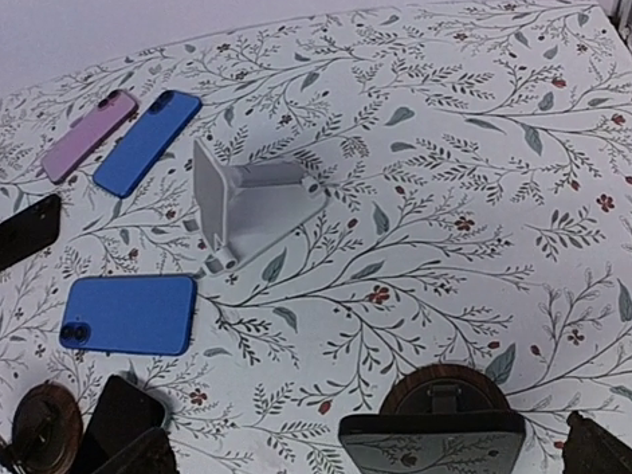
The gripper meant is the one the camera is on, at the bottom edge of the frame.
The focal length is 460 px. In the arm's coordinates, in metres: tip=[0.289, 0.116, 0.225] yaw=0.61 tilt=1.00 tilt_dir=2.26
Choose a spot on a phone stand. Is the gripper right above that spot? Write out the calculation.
Phone stand: at (252, 204)
Where the gripper would land: (401, 464)
Offset right in the image: about -0.129 m
Offset up in the image: about 0.222 m
Image right, in the arm's axes = (cos(yaw), sin(yaw)) = (cos(0.61), sin(0.61)) = (0.820, 0.573)
Image up, in the arm's axes = (-sin(yaw), cos(yaw)) = (-0.573, 0.820)
Move = offset right * image right + offset up * image up = -0.129 * (0.820, 0.573) + 0.222 * (-0.573, 0.820) = (-0.233, 0.108) m
New position = tip + move = (0.289, 0.116) + (-0.233, 0.108) = (0.056, 0.224) m
Length of the move = sqrt((-0.233)^2 + 0.108^2) = 0.257 m
Lined up (within 0.02 m)? 0.257 >= 0.02, so no
